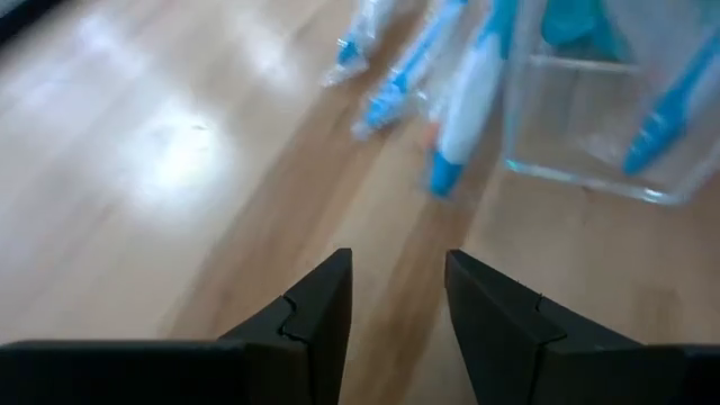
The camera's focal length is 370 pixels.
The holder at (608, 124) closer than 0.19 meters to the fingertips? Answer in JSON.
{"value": true}
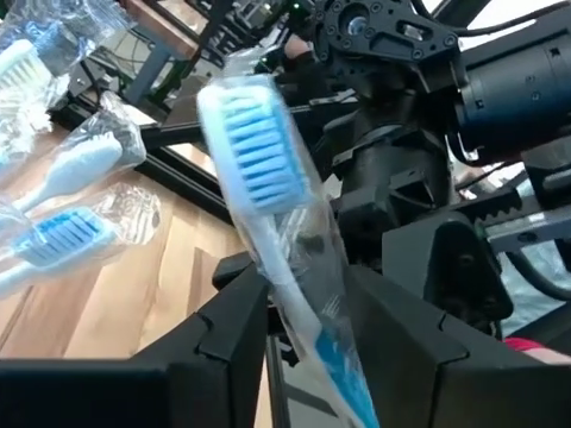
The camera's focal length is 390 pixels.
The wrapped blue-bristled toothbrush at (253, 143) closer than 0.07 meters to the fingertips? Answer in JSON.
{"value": true}
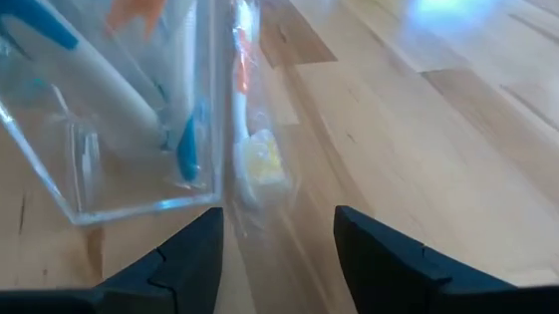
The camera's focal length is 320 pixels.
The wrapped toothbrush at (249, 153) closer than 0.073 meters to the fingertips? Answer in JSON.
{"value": true}
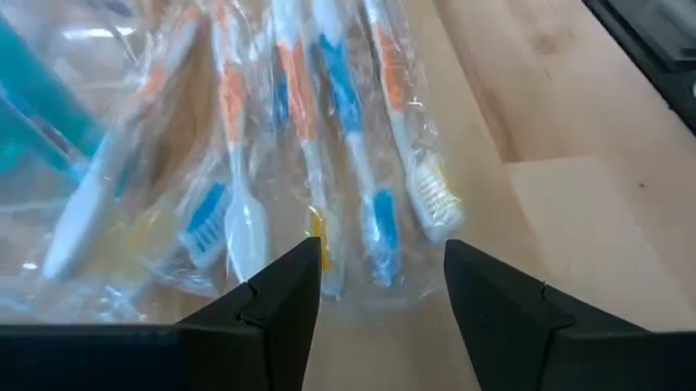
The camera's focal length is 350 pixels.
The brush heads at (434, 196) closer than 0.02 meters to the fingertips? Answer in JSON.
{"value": false}
